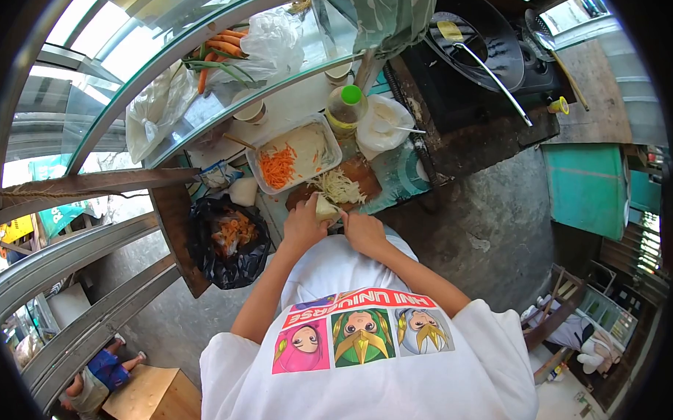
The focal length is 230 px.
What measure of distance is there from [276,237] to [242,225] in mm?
95

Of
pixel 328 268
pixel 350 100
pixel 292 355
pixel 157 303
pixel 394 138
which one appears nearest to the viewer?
pixel 292 355

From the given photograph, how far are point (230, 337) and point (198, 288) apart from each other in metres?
0.239

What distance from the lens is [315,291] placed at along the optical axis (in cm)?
39.7

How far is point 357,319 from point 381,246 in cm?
21.2

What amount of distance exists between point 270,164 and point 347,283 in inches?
13.02

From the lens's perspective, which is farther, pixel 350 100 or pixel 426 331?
pixel 350 100

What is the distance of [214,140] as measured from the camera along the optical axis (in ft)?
1.536

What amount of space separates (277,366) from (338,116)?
37.8cm

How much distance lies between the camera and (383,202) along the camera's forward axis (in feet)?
1.891

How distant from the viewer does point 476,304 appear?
28.2 centimetres

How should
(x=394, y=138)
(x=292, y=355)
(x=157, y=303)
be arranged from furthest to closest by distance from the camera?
(x=157, y=303) → (x=394, y=138) → (x=292, y=355)

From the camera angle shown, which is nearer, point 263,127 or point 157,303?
point 263,127

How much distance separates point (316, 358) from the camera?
202 mm

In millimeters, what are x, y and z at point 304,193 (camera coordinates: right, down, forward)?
(-82, -42, 574)

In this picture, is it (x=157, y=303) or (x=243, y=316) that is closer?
(x=243, y=316)

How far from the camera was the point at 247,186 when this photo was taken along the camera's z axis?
1.721 ft

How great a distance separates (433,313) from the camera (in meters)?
0.236

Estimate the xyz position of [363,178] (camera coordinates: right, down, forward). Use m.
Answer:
(0.067, -0.077, 0.558)

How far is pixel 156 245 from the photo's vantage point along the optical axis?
1.290 meters

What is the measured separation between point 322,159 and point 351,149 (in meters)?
0.076

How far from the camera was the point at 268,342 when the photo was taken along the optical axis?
0.786 feet

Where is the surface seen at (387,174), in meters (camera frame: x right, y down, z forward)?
(0.132, -0.094, 0.572)
